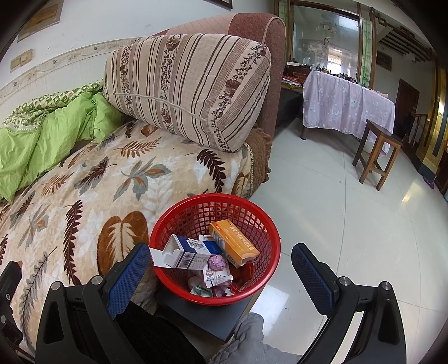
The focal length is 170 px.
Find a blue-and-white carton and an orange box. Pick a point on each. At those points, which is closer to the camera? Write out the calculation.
Blue-and-white carton: at (188, 253), depth ≈ 24.9 cm
Orange box: at (234, 242), depth ≈ 29.3 cm
Depths: 24.9 < 29.3
Closer: blue-and-white carton
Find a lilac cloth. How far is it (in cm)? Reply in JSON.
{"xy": [344, 104], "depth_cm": 114.1}
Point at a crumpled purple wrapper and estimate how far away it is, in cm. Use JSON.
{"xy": [216, 262], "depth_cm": 29.0}
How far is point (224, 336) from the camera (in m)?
0.27
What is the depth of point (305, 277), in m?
0.08
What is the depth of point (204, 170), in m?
0.42
